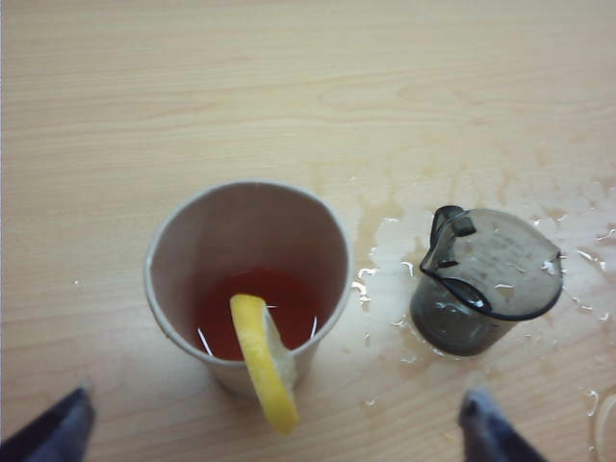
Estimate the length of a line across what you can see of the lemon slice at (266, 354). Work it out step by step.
True span: about 4.1 cm
Edge pixels: (245, 295), (294, 428)
Span in the image = sqrt((294 - 245)^2 + (428 - 295)^2) = 142 px
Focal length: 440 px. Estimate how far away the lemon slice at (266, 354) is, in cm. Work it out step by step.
Distance = focal length * true span / span in the image = 440 * 4.1 / 142 = 12.7 cm
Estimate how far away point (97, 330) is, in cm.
23.1
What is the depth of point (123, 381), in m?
0.218
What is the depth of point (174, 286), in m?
0.171
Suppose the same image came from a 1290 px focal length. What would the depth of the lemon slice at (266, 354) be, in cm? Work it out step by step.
Distance = focal length * true span / span in the image = 1290 * 4.1 / 142 = 37.2 cm
